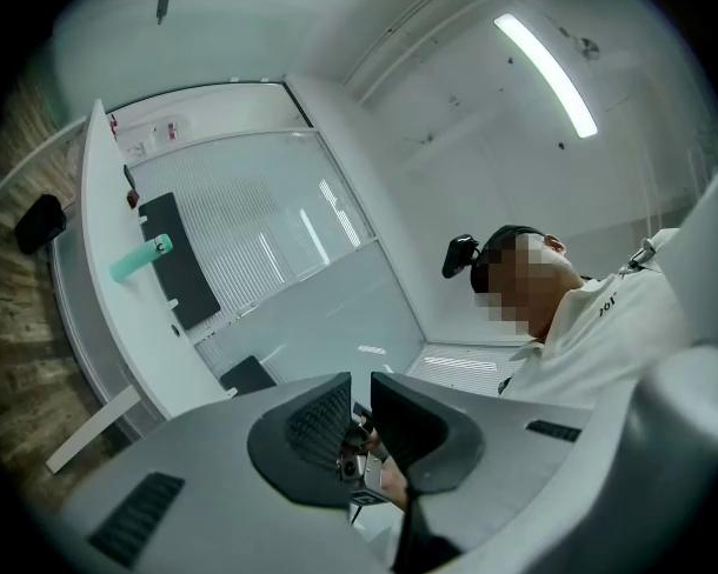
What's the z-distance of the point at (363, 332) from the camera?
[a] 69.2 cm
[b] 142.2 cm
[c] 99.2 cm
b
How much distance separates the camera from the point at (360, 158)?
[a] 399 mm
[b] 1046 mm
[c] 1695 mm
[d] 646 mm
c
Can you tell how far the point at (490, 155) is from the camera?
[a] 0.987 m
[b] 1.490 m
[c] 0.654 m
b
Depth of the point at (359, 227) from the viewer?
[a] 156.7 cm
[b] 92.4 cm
a
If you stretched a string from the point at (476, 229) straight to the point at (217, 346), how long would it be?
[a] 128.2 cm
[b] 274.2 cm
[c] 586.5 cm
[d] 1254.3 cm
b
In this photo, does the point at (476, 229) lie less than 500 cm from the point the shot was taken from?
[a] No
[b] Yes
b
